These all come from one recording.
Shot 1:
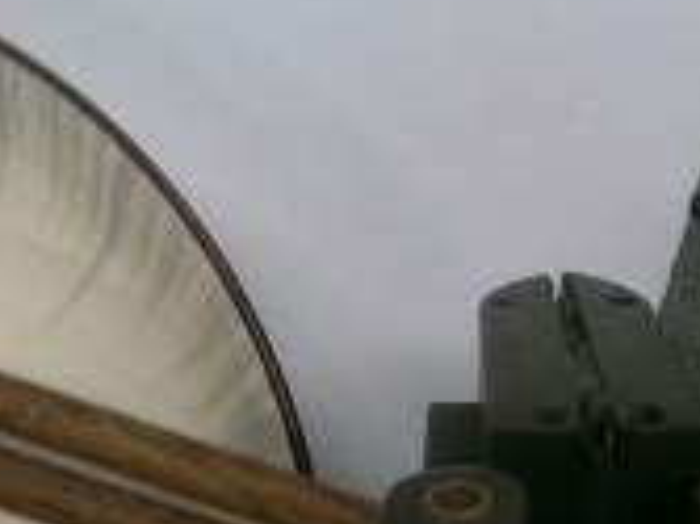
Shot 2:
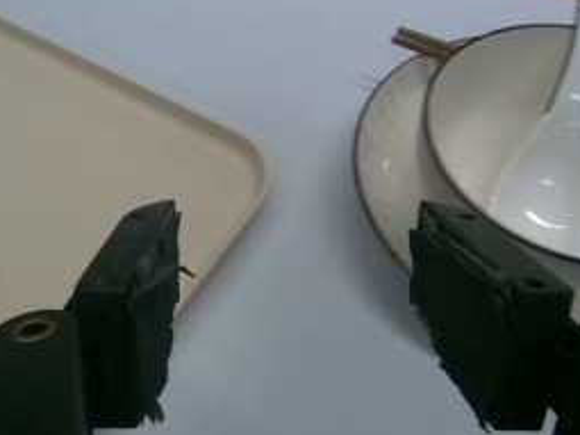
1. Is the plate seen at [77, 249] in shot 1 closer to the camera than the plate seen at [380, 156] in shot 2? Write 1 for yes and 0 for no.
1
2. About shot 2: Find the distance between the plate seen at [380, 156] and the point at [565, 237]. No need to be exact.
Around 3 inches.
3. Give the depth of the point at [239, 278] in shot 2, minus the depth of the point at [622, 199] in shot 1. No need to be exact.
4 inches.
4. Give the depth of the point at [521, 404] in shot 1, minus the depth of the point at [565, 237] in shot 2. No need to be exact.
-5 inches.
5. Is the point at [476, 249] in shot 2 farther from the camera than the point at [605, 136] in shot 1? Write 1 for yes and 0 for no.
0
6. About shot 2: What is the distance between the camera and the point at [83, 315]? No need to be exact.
Around 3 inches.
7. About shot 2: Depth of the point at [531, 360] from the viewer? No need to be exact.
Around 3 inches.
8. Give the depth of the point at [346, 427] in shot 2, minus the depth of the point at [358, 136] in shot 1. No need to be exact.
2 inches.
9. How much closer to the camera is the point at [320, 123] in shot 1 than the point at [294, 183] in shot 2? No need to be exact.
5 inches.
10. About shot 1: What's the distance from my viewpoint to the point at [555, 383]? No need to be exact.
Around 3 inches.
